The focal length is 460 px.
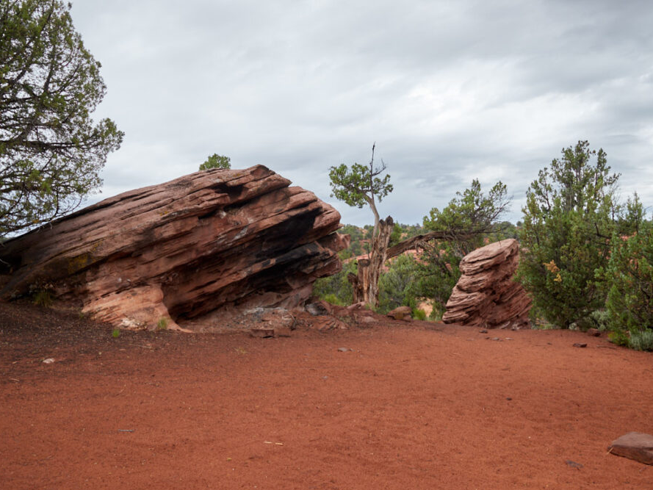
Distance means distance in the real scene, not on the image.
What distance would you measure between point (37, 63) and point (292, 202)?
8101mm

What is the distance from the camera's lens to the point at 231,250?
14.5 meters

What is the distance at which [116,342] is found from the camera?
10.5 m

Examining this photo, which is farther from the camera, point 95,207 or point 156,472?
point 95,207

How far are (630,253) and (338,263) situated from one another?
976 centimetres

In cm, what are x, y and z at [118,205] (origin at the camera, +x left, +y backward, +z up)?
(635, -1391, 121)

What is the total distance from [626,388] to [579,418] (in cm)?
215

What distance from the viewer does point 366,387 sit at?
336 inches

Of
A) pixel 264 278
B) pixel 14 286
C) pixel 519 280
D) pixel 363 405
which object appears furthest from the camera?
pixel 519 280

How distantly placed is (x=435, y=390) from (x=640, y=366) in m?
5.24

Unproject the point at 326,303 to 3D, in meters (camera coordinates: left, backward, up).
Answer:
(0.00, -17.42, -2.25)

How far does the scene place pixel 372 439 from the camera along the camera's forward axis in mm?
6133

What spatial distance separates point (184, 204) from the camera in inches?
511

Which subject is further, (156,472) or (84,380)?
(84,380)

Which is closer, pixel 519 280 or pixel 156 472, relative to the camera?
pixel 156 472

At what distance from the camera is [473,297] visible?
778 inches

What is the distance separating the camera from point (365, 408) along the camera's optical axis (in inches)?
291

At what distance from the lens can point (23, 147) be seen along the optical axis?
12157mm

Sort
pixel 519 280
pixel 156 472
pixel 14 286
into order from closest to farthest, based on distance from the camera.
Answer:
pixel 156 472, pixel 14 286, pixel 519 280

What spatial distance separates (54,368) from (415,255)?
24.2 metres

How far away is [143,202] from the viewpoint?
13.4 m

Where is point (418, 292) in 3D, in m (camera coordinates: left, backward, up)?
(-5.47, -27.15, -2.84)

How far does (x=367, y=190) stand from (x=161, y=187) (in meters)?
13.4
